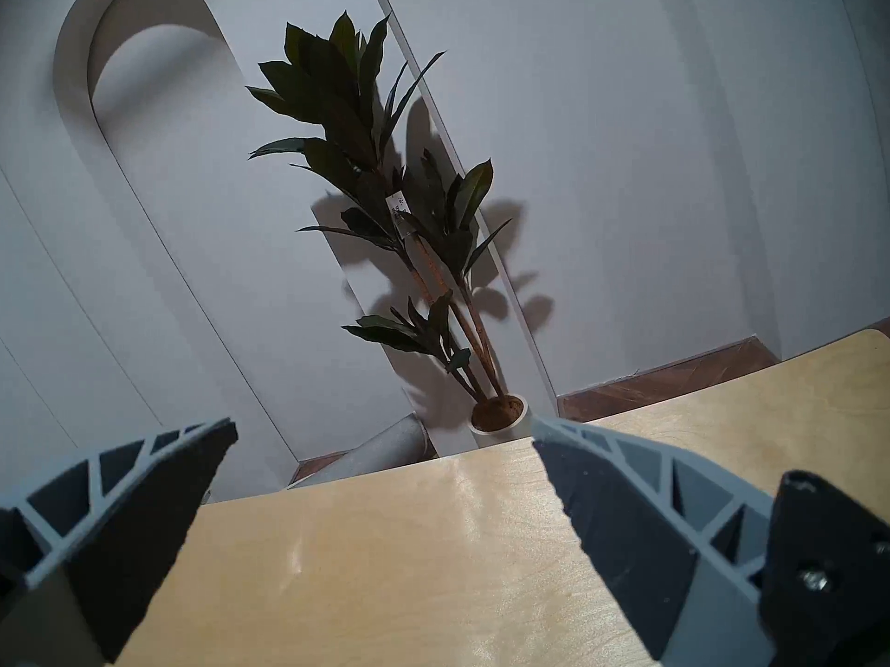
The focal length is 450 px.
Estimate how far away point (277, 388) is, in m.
2.100
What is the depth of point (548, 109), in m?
1.418
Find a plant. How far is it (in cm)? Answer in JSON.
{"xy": [325, 83], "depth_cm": 106.7}
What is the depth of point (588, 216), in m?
1.517
